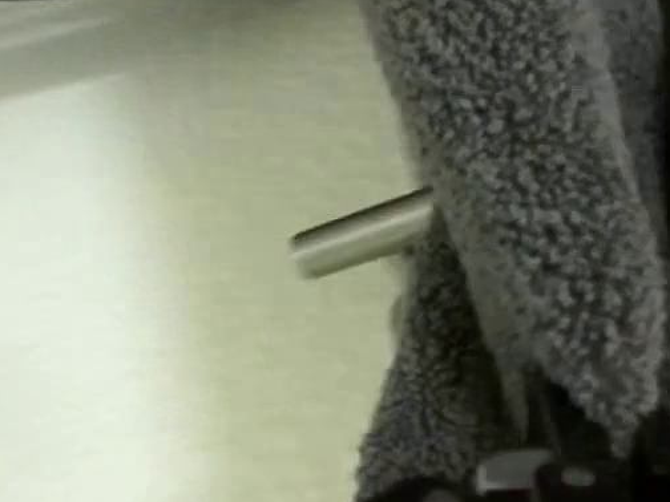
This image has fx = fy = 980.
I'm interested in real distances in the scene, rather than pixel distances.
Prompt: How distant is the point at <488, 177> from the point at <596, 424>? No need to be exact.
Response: 0.04 m.

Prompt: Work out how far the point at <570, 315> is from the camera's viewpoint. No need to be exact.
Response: 0.15 m.

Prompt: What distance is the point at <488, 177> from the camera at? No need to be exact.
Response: 0.16 m.

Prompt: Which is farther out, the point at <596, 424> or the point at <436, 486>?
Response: The point at <596, 424>.

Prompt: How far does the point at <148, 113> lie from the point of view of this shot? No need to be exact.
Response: 0.64 m.

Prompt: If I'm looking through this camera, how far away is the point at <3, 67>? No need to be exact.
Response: 0.74 m.

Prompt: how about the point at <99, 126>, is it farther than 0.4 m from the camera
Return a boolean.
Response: True

